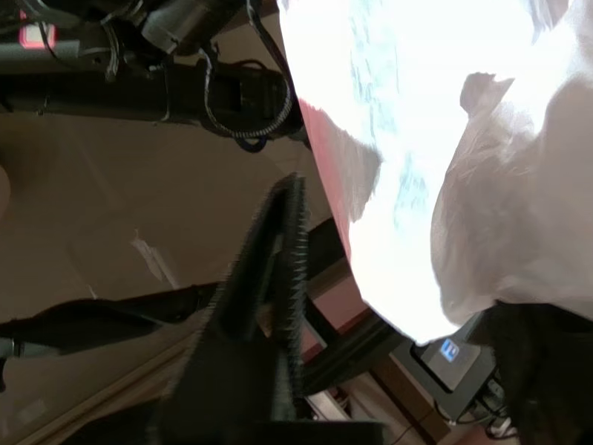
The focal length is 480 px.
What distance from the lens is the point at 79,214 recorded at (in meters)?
0.820

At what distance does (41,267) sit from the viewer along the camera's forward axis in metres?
0.824

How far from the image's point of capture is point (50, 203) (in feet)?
2.607

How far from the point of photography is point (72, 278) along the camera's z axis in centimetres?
85.2

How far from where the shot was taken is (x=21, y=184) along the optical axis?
76.8cm

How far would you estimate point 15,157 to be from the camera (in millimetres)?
753

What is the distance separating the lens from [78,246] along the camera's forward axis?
2.752ft
